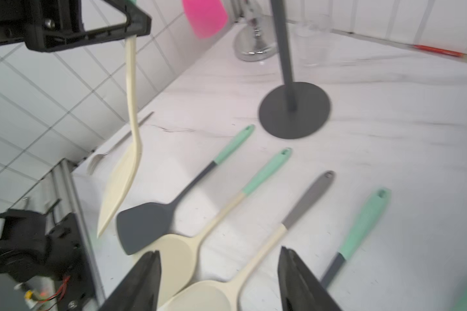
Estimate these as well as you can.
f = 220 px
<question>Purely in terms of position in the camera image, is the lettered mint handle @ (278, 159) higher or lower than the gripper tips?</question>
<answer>higher</answer>
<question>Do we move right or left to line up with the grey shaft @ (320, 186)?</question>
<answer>right</answer>
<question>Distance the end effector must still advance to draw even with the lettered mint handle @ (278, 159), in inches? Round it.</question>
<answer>11 inches</answer>
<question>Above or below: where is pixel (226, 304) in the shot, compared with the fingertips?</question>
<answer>below</answer>
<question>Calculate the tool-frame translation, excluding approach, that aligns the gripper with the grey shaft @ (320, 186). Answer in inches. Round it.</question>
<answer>right by 6 inches / down by 5 inches</answer>
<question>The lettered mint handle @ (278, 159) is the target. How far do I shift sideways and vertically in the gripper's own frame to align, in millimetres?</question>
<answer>right by 109 millimetres / down by 120 millimetres</answer>
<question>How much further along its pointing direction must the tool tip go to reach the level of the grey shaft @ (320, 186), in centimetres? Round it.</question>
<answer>22 centimetres</answer>
